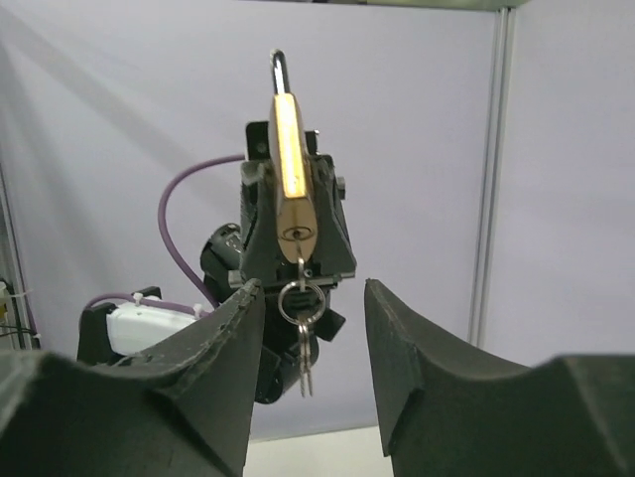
> distance from camera to pixel 373,159? Measure in mm. No need to be exact. Format: JSON
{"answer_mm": 849}
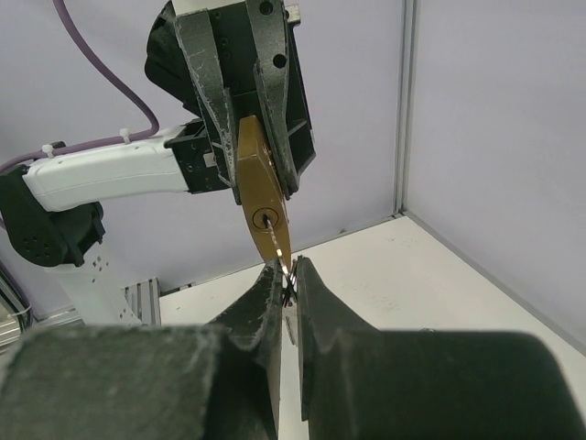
> distance from camera to pixel 510,199? Measure in mm. No need to be exact. Format: JSON
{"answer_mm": 709}
